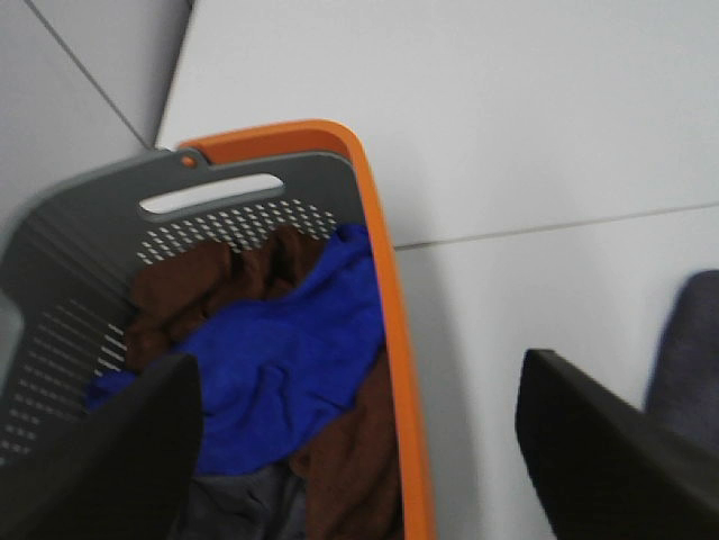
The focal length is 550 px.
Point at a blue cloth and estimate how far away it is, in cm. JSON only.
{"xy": [285, 362], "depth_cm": 44.0}
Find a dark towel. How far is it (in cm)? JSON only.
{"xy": [348, 464], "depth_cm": 36.1}
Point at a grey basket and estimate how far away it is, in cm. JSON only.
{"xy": [75, 248], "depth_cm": 43.4}
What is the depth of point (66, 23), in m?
0.606
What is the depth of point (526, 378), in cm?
11.6
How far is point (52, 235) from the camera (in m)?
0.416
